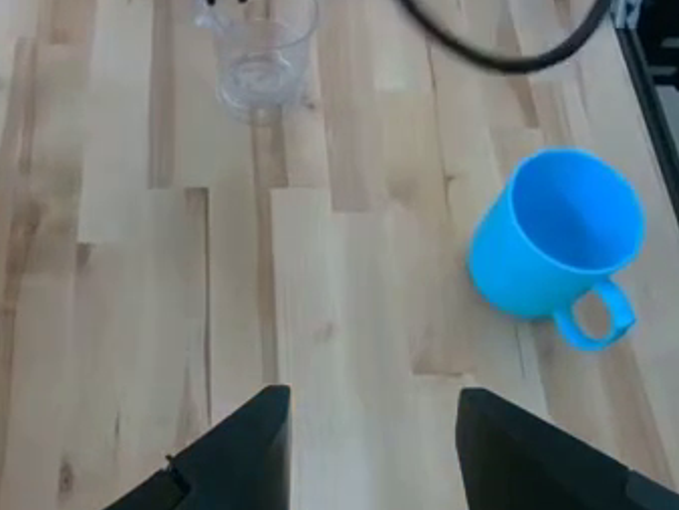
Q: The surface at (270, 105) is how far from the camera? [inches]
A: 20.0 in
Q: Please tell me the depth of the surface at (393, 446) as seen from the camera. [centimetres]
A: 40.4 cm
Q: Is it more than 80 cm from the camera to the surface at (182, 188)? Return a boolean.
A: false
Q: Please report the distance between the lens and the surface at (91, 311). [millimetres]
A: 412 mm
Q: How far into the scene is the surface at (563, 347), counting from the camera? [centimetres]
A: 45.5 cm
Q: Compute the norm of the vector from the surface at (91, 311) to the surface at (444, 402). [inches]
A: 9.3 in
